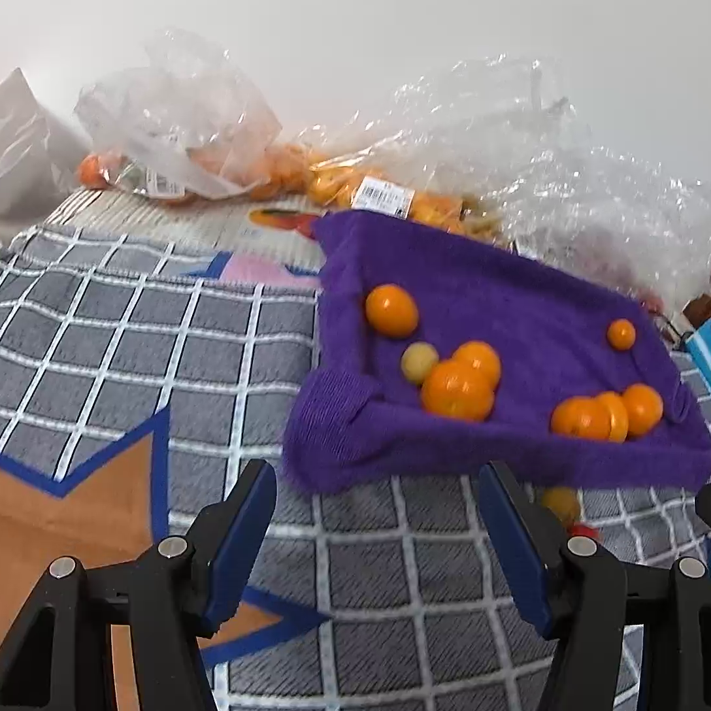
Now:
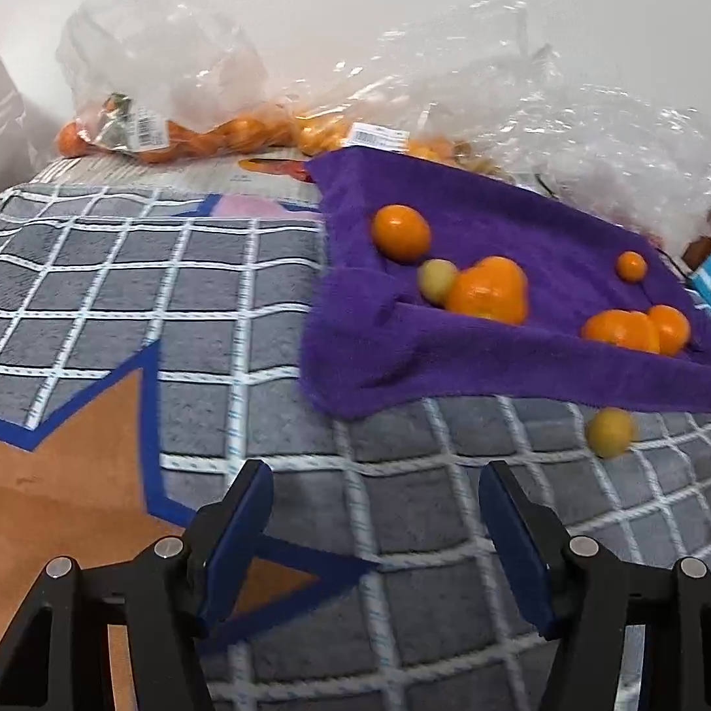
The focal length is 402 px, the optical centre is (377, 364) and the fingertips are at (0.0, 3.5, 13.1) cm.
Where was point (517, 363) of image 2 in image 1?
[479, 451]
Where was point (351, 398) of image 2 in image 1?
[328, 477]
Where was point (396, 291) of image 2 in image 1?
[370, 390]
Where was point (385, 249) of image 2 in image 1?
[377, 327]
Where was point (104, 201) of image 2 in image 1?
[121, 252]
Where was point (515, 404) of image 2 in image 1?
[473, 486]
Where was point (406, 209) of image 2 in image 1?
[397, 289]
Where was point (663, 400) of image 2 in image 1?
[624, 480]
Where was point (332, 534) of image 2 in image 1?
[299, 588]
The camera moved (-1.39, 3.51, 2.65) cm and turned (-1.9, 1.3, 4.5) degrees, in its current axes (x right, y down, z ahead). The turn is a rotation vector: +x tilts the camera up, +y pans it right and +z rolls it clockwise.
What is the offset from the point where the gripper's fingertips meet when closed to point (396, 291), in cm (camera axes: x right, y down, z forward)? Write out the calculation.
In image 1: (370, 390)
Lens distortion: small
With the camera's turn undone = (370, 390) rotated by (1.9, -1.3, -4.5) degrees = (362, 377)
Parallax in y = 377 - 291 = 86 px
Pixels from centre = 377 - 364 = 13 px
Depth = (focal length · move down - pixels from centre · move ahead) / parallax = (402 · 3.51 - 13 · 2.65) / 86 = (1411.02 - 34.45) / 86 = 1376.57 / 86 = 16.0 cm
Right of the camera = (x - centre x) · depth / focal length = (396 - 377) · 16.0 / 402 = 0.8 cm
Down from the camera = (y - centre y) · depth / focal length = (291 - 364) · 16.0 / 402 = -2.9 cm
Offset = (right, down, depth) - fingertips = (0.8, -2.9, 16.0) - (0.0, 3.5, 13.1) = (0.8, -6.4, 2.9) cm
If I closed now, would that point be between the fingertips? no
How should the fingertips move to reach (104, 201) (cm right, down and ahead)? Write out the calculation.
In image 1: (121, 252)
Lens distortion: too large to triangulate
Estimated depth ≈ 21.1 cm
Right of the camera ≈ -18.6 cm
Down from the camera ≈ -11.1 cm
Offset = (right, down, depth) - fingertips = (-18.6, -11.1, 21.1) - (0.0, 3.5, 13.1) = (-18.6, -14.6, 8.0) cm
If I closed now, would that point be between the fingertips? no
